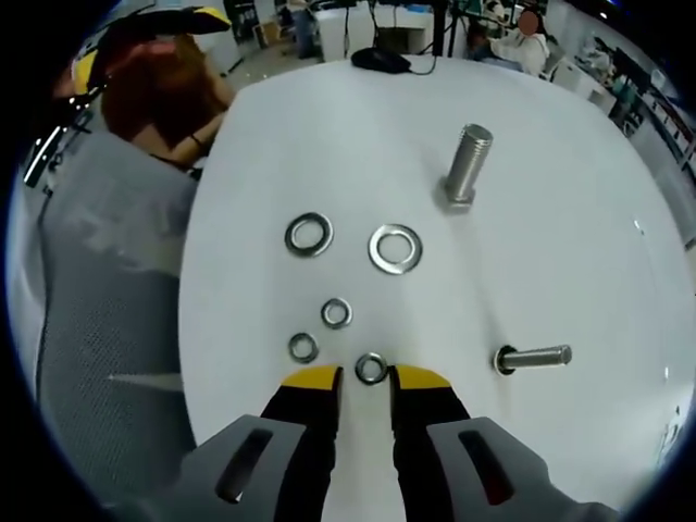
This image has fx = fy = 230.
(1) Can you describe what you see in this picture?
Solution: Your gripper with yellow-tipped fingers is over a white table holding several metal rings and two bolts, with a busy room and people in the background.
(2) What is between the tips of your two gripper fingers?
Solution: A small metal ring
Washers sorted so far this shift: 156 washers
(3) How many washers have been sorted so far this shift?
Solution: So far this shift, 156 washers have been sorted.
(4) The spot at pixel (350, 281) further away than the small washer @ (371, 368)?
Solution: Yep.
